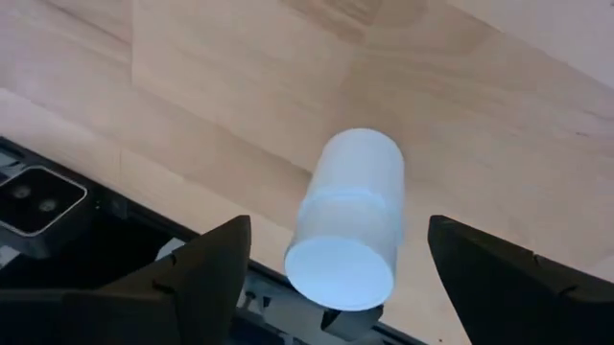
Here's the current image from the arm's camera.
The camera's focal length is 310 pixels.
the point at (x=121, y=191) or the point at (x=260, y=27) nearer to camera point at (x=260, y=27)
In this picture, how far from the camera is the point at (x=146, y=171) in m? 0.197
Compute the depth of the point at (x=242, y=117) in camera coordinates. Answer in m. 0.156
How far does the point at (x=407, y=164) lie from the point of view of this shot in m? 0.148
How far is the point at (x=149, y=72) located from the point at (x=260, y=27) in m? 0.066
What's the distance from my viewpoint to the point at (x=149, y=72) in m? 0.155
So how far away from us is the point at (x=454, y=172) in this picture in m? 0.144
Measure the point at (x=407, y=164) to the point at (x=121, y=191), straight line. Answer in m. 0.192
